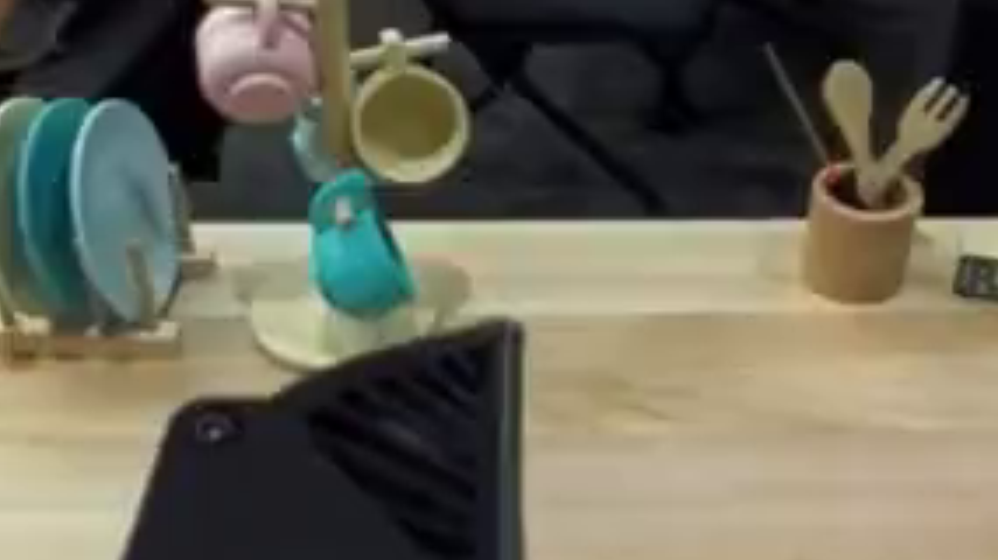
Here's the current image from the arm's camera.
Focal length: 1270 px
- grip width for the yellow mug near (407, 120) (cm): 5.8
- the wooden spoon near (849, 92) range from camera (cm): 70.7
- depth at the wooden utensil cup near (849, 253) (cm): 70.2
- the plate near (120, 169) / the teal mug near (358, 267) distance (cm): 15.6
